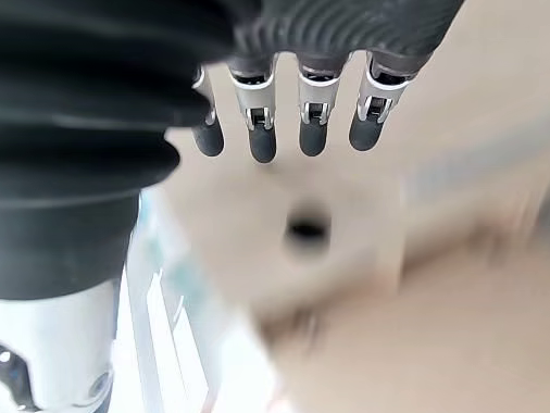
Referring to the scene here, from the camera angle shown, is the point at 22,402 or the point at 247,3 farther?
the point at 22,402

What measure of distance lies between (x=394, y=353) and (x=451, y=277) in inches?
11.53

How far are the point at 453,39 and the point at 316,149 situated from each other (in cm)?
44.8

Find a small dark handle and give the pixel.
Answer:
[307, 230]

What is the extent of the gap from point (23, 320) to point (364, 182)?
548 millimetres

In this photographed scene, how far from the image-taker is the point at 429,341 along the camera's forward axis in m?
0.84

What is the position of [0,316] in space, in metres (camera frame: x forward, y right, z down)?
(0.076, -0.066, 0.027)

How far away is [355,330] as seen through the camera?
848mm

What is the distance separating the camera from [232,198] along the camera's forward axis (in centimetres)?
49.0

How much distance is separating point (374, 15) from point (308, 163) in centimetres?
44.5

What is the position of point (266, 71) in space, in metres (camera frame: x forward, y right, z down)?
(0.133, -0.003, -0.051)

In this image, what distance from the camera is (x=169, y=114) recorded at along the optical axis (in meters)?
0.07

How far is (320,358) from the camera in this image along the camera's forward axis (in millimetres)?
797

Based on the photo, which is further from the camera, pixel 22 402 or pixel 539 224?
pixel 539 224

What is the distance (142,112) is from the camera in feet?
0.20

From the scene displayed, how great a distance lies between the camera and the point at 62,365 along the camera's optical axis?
4.65 inches

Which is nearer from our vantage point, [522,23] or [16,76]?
[16,76]

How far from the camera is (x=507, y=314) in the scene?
905 mm
